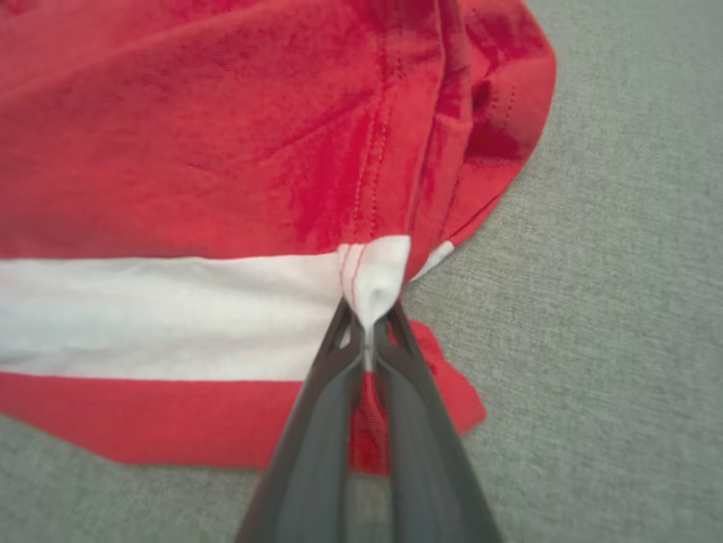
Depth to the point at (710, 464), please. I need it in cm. 9.3
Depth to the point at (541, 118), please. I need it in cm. 12.0
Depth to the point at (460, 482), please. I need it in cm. 5.4
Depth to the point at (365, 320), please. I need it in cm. 8.4
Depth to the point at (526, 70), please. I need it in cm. 11.6
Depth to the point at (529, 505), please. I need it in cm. 8.9
